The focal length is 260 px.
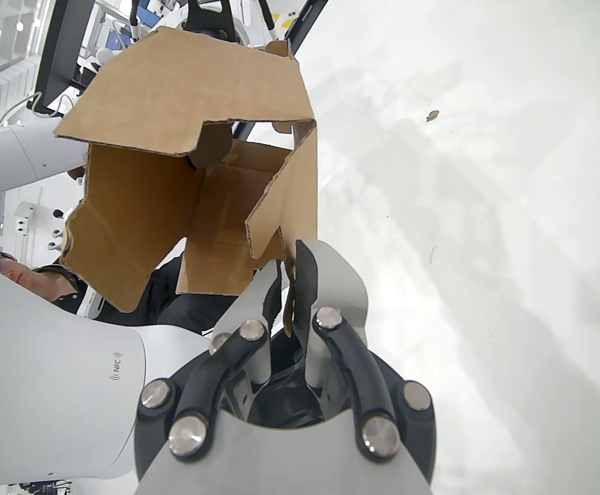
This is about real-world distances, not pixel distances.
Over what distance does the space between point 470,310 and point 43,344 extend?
446mm

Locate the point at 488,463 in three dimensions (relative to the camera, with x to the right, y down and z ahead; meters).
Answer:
(0.137, 0.157, 0.181)

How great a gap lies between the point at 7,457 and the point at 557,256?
52.4cm

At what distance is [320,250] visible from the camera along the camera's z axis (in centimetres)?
10.9

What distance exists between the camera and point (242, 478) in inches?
2.01

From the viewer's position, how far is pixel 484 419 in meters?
0.19

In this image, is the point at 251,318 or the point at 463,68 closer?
the point at 251,318

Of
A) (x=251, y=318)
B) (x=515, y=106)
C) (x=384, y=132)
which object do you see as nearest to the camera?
(x=251, y=318)

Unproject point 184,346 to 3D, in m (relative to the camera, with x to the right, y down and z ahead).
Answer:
(-0.185, 0.159, 0.402)

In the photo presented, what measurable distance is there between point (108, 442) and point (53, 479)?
0.223ft

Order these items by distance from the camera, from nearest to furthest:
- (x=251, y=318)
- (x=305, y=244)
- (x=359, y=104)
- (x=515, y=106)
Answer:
(x=251, y=318)
(x=305, y=244)
(x=515, y=106)
(x=359, y=104)

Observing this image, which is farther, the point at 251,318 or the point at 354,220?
the point at 354,220

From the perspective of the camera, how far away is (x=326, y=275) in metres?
0.10

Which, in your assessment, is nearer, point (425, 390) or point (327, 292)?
point (425, 390)

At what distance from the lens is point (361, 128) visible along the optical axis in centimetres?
36.3

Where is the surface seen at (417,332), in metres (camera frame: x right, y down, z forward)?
(0.107, 0.082, 0.243)

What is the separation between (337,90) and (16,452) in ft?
2.00

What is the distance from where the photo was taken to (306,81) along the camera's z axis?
503 millimetres

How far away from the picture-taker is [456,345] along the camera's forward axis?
21.8cm

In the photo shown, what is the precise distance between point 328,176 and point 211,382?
35.5 cm

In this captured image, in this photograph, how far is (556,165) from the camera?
7.68 inches

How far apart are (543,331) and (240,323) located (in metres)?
0.22

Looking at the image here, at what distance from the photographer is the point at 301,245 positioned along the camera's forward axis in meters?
0.12
